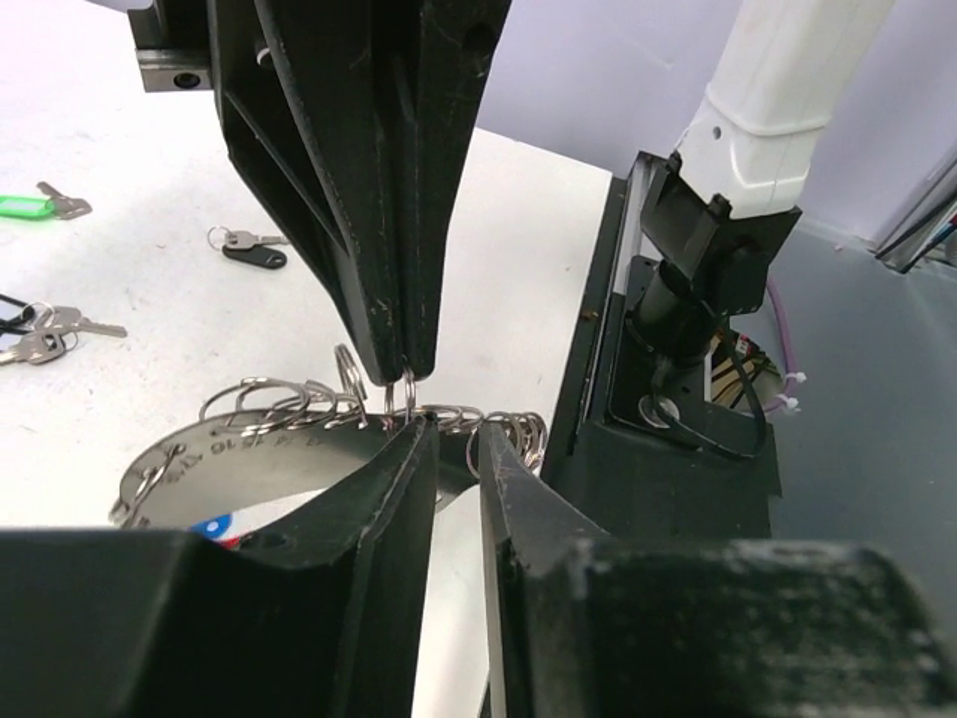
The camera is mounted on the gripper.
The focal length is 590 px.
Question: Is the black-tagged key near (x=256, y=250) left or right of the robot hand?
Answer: left

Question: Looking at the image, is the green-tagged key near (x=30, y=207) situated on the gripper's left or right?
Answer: left

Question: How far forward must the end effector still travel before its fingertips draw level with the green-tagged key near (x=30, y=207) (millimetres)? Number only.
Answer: 274

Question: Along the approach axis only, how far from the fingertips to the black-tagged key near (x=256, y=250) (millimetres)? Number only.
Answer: 265

